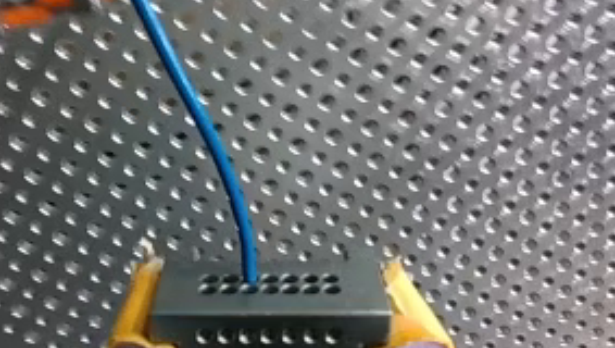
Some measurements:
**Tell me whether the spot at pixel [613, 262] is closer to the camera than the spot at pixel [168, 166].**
no

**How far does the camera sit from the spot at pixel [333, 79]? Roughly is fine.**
34 cm

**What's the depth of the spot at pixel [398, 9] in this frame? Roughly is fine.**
33 cm

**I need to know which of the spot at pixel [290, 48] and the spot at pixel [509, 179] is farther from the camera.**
the spot at pixel [509, 179]

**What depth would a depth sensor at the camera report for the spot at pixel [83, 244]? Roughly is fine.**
36 cm

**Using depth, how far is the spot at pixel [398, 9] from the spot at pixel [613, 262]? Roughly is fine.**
21 cm

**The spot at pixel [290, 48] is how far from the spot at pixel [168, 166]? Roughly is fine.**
9 cm

